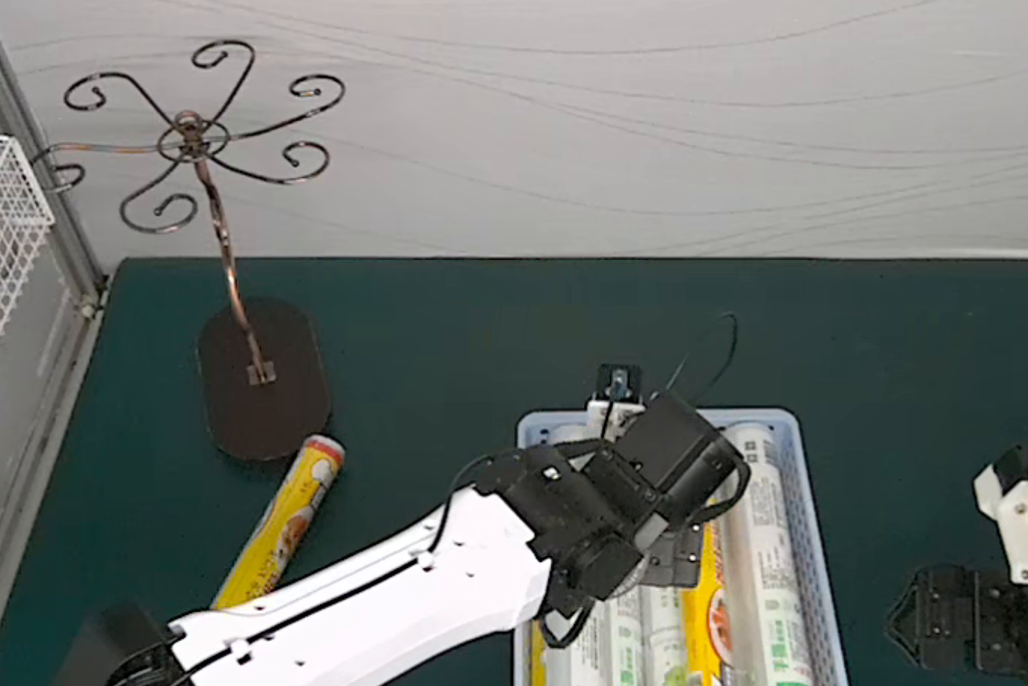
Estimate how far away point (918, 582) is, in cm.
69.7
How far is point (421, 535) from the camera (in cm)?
54.0
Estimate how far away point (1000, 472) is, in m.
0.73
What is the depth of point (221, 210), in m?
0.98
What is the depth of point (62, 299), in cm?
123.1
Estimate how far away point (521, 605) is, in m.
0.55
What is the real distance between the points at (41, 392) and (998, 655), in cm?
98.5
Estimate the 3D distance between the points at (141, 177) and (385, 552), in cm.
46.6
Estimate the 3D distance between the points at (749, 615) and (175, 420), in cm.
58.8
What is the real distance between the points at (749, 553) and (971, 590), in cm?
26.4
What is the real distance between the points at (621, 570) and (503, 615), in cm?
7.1
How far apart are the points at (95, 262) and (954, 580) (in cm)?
98.1
